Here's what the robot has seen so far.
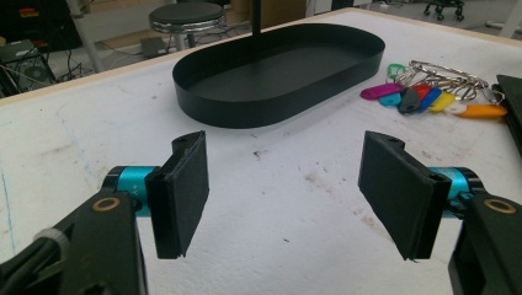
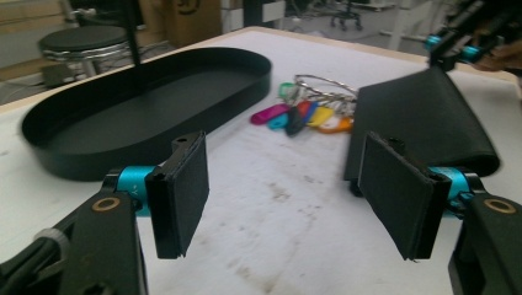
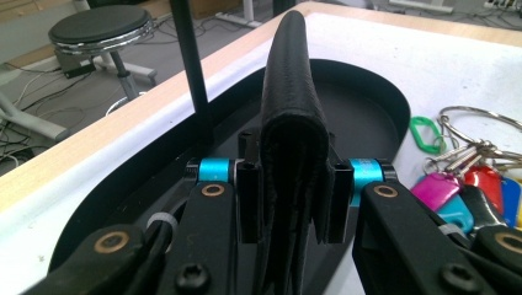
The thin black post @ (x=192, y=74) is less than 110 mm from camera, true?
no
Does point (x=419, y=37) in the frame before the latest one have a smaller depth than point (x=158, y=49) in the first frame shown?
no
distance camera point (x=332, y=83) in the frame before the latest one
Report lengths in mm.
390 mm
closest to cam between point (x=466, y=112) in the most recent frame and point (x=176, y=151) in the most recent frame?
point (x=176, y=151) in the most recent frame
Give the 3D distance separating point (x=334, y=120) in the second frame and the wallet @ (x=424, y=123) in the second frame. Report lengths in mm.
96 mm
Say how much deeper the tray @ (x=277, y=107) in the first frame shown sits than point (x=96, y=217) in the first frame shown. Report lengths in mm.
192 mm
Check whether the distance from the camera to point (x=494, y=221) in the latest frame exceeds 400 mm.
no
